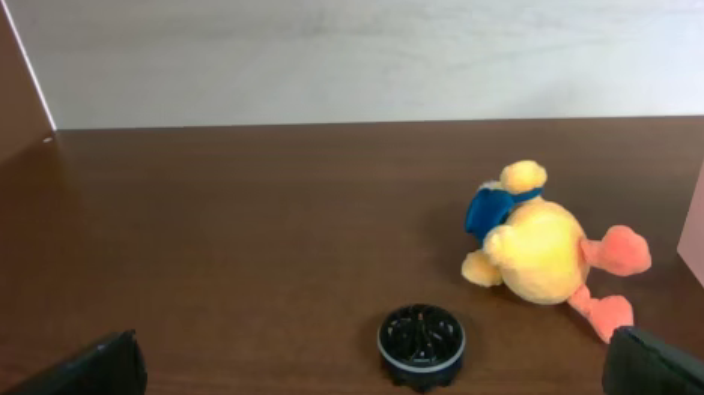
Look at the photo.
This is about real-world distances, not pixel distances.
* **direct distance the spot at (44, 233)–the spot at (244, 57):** 292 mm
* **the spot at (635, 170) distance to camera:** 468 mm
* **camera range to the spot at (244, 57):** 608 mm
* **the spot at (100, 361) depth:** 85 mm
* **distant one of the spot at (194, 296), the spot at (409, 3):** the spot at (409, 3)
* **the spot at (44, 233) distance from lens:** 474 mm
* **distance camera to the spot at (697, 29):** 509 mm
